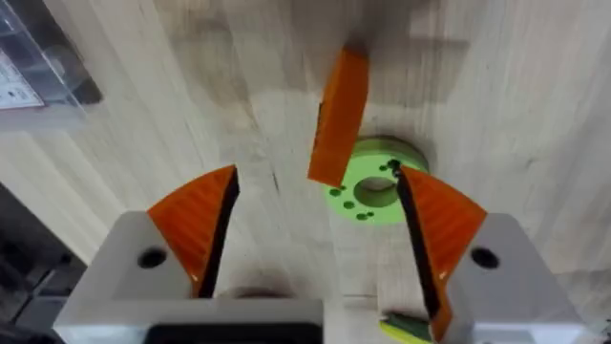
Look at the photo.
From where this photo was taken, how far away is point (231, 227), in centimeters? ~38.3 cm
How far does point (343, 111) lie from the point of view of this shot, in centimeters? ~19.6 cm
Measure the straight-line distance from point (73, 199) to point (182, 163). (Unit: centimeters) ~16.3 cm
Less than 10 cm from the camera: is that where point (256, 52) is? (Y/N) N
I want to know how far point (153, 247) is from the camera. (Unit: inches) ~4.7 in
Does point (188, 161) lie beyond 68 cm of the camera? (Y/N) N
